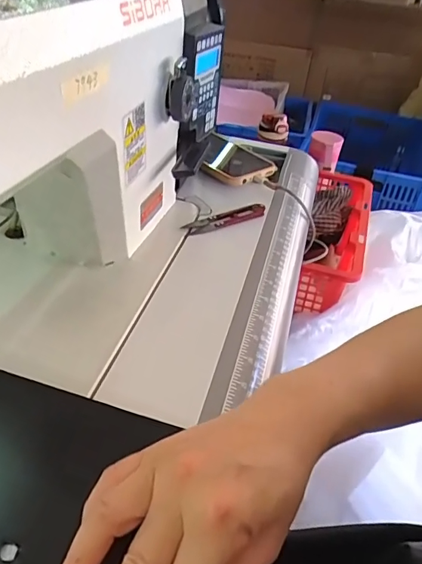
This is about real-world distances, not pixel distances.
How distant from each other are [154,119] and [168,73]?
0.135ft

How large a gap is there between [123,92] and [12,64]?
12.8 centimetres

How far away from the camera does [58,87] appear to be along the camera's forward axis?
0.269m

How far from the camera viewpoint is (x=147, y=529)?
8.39 inches

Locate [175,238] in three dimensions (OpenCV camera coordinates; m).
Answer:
(-0.037, -0.046, 0.484)

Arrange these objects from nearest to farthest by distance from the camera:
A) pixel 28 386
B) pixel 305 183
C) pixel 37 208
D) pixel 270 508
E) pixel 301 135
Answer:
1. pixel 270 508
2. pixel 28 386
3. pixel 37 208
4. pixel 305 183
5. pixel 301 135

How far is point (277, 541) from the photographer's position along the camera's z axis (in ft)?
0.736

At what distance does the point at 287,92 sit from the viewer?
208.7 centimetres

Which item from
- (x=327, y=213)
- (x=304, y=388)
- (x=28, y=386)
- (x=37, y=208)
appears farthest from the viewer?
(x=327, y=213)

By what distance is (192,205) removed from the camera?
0.530 m

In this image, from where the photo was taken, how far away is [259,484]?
0.722 feet

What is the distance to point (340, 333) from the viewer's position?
2.217ft

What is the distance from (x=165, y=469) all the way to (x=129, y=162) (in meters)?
0.254

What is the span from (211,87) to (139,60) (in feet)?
0.484

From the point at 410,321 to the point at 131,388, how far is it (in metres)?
0.260

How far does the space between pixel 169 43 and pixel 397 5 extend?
1732mm

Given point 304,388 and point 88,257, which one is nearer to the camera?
point 304,388

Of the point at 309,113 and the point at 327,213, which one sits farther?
the point at 309,113

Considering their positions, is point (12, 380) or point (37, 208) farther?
point (37, 208)

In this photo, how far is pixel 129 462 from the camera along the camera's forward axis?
9.60 inches

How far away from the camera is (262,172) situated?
58.1 centimetres

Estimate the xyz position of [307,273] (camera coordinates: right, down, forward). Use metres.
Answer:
(0.141, -0.013, 0.673)

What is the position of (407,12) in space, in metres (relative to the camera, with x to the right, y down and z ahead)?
(0.802, -1.097, 1.870)
